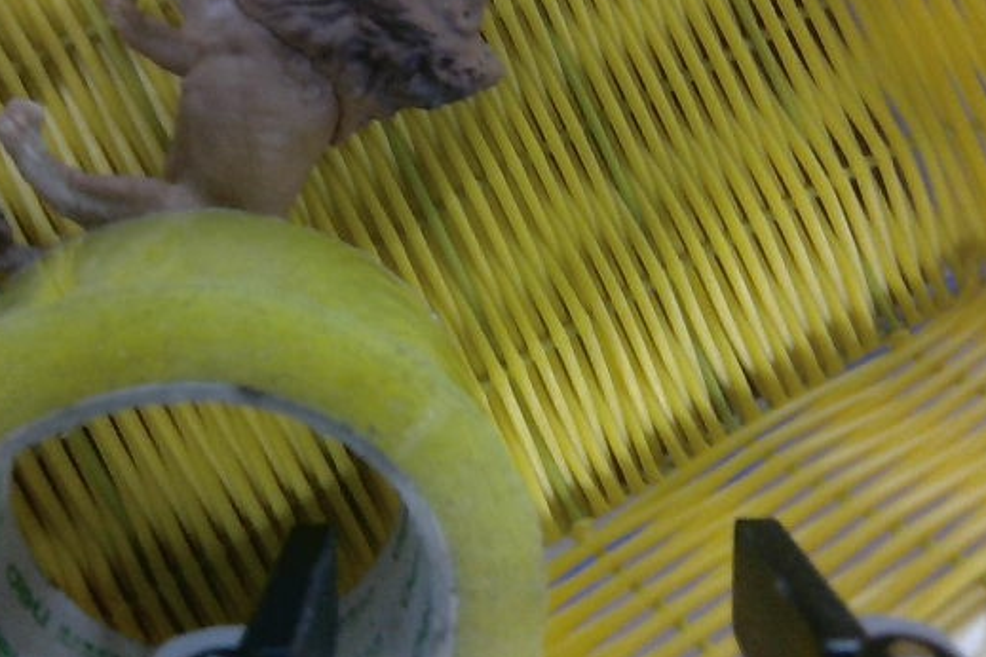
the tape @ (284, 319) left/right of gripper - left
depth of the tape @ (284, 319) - 12.3 centimeters
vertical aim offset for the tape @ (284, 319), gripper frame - up by 5.1 centimeters
